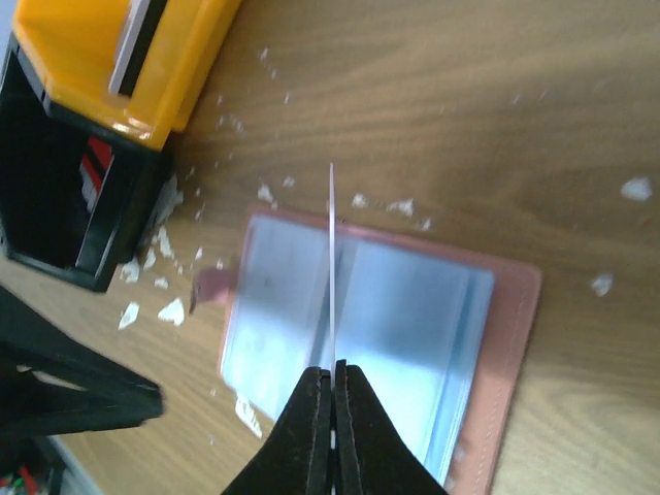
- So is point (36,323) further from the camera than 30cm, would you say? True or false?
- False
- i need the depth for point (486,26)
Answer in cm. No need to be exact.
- 16cm
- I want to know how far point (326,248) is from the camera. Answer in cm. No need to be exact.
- 19cm
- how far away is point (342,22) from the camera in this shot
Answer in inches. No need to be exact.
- 8in
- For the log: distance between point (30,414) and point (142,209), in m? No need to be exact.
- 0.18m
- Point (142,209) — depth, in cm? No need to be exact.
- 30cm
